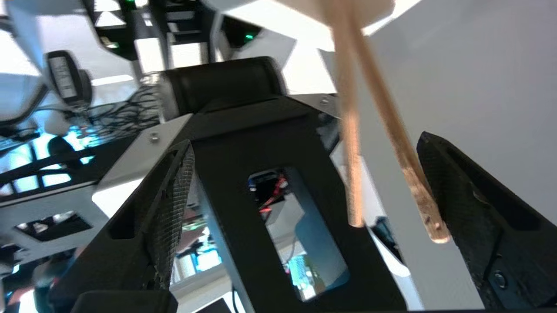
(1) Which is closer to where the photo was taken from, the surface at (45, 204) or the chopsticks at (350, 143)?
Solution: The chopsticks at (350, 143)
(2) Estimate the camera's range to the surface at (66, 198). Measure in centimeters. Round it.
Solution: Around 27 cm
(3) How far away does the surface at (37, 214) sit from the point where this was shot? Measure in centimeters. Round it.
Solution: Around 27 cm
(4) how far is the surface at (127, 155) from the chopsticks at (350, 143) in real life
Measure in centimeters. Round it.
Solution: Around 25 cm
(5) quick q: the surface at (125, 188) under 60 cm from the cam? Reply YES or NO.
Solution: YES
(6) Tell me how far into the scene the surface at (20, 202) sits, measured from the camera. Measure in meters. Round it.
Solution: Around 0.25 m
